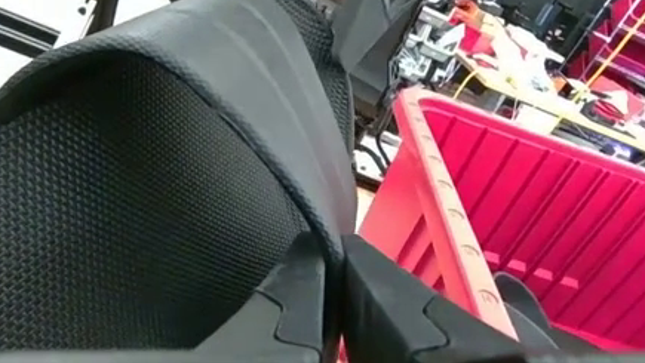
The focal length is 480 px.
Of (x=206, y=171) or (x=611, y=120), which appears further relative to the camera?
(x=611, y=120)

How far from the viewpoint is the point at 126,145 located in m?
0.123

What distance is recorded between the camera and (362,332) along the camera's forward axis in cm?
8.1

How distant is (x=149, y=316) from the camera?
0.432 ft

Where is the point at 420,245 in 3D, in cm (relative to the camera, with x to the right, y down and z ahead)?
(6.4, 4.2, 32.4)

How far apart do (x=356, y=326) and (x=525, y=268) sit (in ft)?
1.692

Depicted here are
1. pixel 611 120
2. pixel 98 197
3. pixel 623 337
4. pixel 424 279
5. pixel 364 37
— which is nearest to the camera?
pixel 98 197

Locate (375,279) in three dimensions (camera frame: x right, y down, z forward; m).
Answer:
(0.009, 0.016, 0.081)

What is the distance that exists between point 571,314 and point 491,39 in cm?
220.0

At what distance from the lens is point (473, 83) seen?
2.335 m

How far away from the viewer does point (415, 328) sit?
0.213 feet

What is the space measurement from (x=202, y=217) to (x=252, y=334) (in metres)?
0.083

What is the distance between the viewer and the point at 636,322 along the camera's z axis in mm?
588

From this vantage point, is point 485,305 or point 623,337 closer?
point 485,305

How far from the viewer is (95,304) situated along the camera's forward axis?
122 millimetres

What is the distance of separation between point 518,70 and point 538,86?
140 mm

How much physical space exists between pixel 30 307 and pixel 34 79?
55 millimetres

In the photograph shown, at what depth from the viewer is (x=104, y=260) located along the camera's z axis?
0.403 feet

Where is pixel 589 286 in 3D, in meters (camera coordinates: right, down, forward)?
(0.296, 0.117, 0.561)

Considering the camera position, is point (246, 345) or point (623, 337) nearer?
point (246, 345)

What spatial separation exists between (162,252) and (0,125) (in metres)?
0.054

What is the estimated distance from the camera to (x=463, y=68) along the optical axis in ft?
7.956

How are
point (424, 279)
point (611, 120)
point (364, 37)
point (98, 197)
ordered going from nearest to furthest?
point (98, 197) < point (364, 37) < point (424, 279) < point (611, 120)
